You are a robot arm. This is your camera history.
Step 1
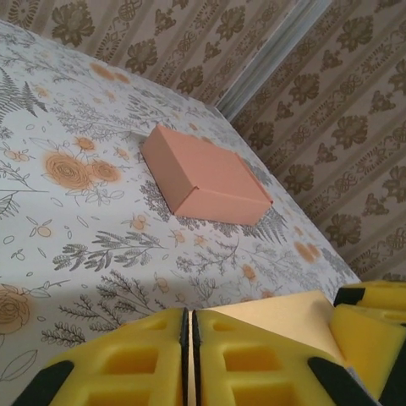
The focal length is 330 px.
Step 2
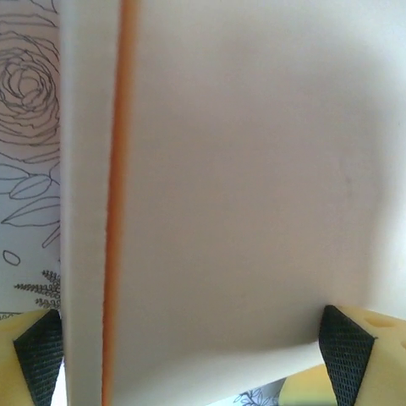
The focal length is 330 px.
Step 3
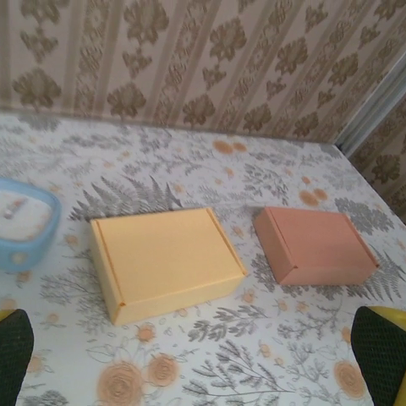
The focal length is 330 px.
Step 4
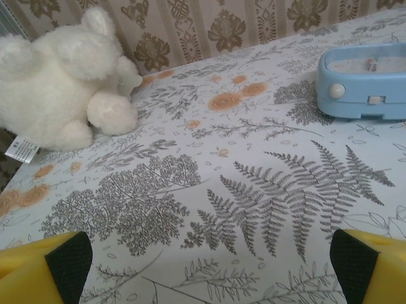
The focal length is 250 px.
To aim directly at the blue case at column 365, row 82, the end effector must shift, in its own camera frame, up.
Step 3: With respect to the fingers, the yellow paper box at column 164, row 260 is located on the left.
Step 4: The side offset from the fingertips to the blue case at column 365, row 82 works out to 124 mm right.
